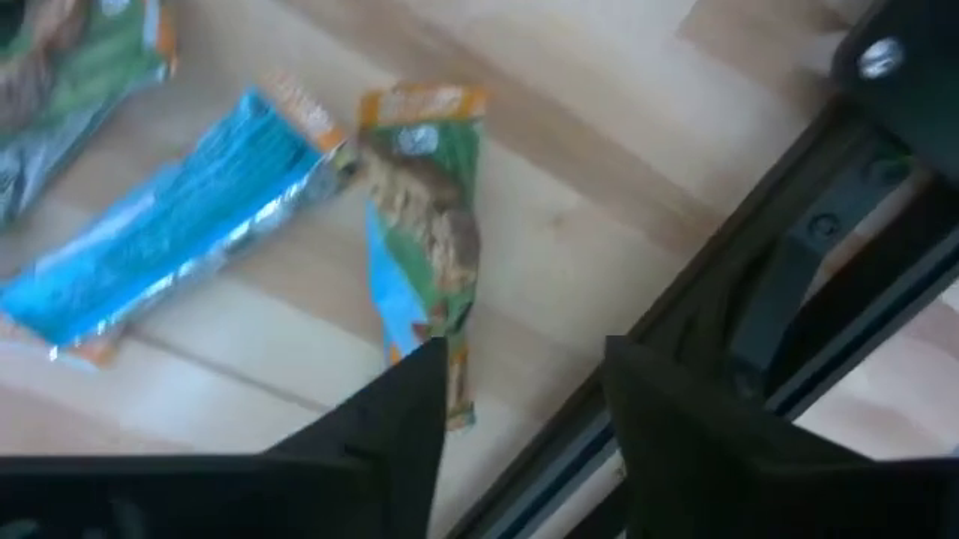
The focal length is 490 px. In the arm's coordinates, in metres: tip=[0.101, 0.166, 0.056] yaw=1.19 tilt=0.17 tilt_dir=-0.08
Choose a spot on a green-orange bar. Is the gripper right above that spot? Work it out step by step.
Green-orange bar: pixel (427, 225)
Going straight down, the gripper lands at: (501, 225)
Error right in the picture ≈ -0.024 m
Error up in the picture ≈ 0.014 m
Picture right, in the arm's axes = (cos(yaw), sin(yaw)) = (cos(1.19), sin(1.19)) = (0.372, 0.928)
Picture up, in the arm's axes = (-sin(yaw), cos(yaw)) = (-0.928, 0.372)
Move = error right × picture right + error up × picture up = -0.024 × (0.372, 0.928) + 0.014 × (-0.928, 0.372) = (-0.022, -0.017) m
Target = tip + move = (0.101, 0.166) + (-0.022, -0.017) = (0.079, 0.149) m
Length of the move = √((-0.022)² + (-0.017)²) = 0.028 m
Lined up (within 0.02 m)? 0.028 ≥ 0.02, so no
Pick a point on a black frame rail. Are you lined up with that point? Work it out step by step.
Black frame rail: pixel (779, 285)
Going straight down, the gripper lands at: (501, 225)
Error right in the picture ≈ 0.069 m
Error up in the picture ≈ 0.005 m, after correcting for the viewing angle (in raw pixels, the point is below the landing spot)
Picture right, in the arm's axes = (cos(yaw), sin(yaw)) = (cos(1.19), sin(1.19)) = (0.372, 0.928)
Picture up, in the arm's axes = (-sin(yaw), cos(yaw)) = (-0.928, 0.372)
Move = error right × picture right + error up × picture up = 0.069 × (0.372, 0.928) + 0.005 × (-0.928, 0.372) = (0.021, 0.066) m
Target = tip + move = (0.101, 0.166) + (0.021, 0.066) = (0.122, 0.232) m
Length of the move = √(0.021² + 0.066²) = 0.069 m
Lined up (within 0.02 m)? 0.069 ≥ 0.02, so no
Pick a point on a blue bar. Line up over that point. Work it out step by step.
Blue bar: pixel (165, 225)
Going straight down, the gripper lands at: (501, 225)
Error right in the picture ≈ -0.101 m
Error up in the picture ≈ 0.011 m
Picture right, in the arm's axes = (cos(yaw), sin(yaw)) = (cos(1.19), sin(1.19)) = (0.372, 0.928)
Picture up, in the arm's axes = (-sin(yaw), cos(yaw)) = (-0.928, 0.372)
Move = error right × picture right + error up × picture up = -0.101 × (0.372, 0.928) + 0.011 × (-0.928, 0.372) = (-0.048, -0.090) m
Target = tip + move = (0.101, 0.166) + (-0.048, -0.090) = (0.053, 0.076) m
Length of the move = √((-0.048)² + (-0.090)²) = 0.102 m
Lined up before the move (within 0.02 m)? 0.102 ≥ 0.02, so no
